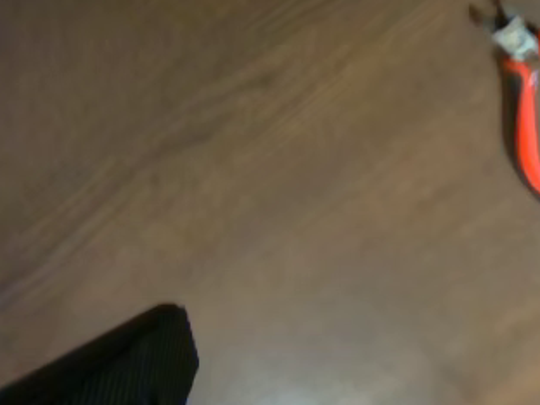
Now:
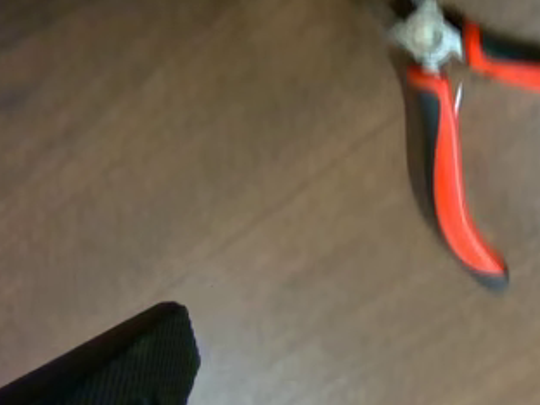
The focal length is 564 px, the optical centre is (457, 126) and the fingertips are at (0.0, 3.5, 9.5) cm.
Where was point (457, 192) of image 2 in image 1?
[533, 141]
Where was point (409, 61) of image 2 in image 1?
[504, 54]
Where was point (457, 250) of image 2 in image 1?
[531, 181]
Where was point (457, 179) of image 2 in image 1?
[533, 132]
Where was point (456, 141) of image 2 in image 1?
[532, 106]
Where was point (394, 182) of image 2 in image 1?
[491, 137]
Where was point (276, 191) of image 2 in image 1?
[413, 141]
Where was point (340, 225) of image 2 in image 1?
[453, 165]
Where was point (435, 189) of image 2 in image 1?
[517, 139]
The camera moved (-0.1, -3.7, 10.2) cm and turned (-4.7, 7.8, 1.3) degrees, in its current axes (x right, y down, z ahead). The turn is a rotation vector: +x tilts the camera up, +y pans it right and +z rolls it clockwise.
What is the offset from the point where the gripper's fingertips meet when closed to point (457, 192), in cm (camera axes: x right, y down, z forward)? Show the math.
Match in image 1: (533, 141)
Lens distortion: small
Without the rotation = (533, 141) rotated by (4.7, -7.8, -1.3) degrees = (456, 94)
Disparity in y = 94 − 192 = -98 px
Pixels from centre = 94 − 126 = -32 px
Depth = (focal length × move down − pixels from centre × move ahead) / disparity = (564 × (-3.7) − (-32) × 10.2) / (-98) = (-2086.8 − (-326.4)) / (-98) = -1760.4 / (-98) = 18.0 cm
Right of the camera = (x − centre x) × depth / focal length = (457 − 457) × 18.0 / 564 = 0.0 cm
Down from the camera = (y − centre y) × depth / focal length = (192 − 126) × 18.0 / 564 = 2.1 cm
Offset = (right, down, depth) − fingertips = (0.0, 2.1, 18.0) − (0.0, 3.5, 9.5) = (0.0, -1.4, 8.5) cm
Between the fingers? no
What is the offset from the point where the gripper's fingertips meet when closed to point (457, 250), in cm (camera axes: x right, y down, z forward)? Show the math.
Match in image 1: (531, 181)
Lens distortion: small
Without the rotation = (531, 181) rotated by (4.7, -7.8, -1.3) degrees = (454, 133)
Disparity in y = 133 − 250 = -117 px
Pixels from centre = 133 − 126 = 7 px
Depth = (focal length × move down − pixels from centre × move ahead) / disparity = (564 × (-3.7) − 7 × 10.2) / (-117) = (-2086.8 − 71.4) / (-117) = -2158.2 / (-117) = 18.4 cm
Right of the camera = (x − centre x) × depth / focal length = (457 − 457) × 18.4 / 564 = 0.0 cm
Down from the camera = (y − centre y) × depth / focal length = (250 − 126) × 18.4 / 564 = 4.0 cm
Offset = (right, down, depth) − fingertips = (0.0, 4.0, 18.4) − (0.0, 3.5, 9.5) = (0.0, 0.5, 8.9) cm
Between the fingers? no
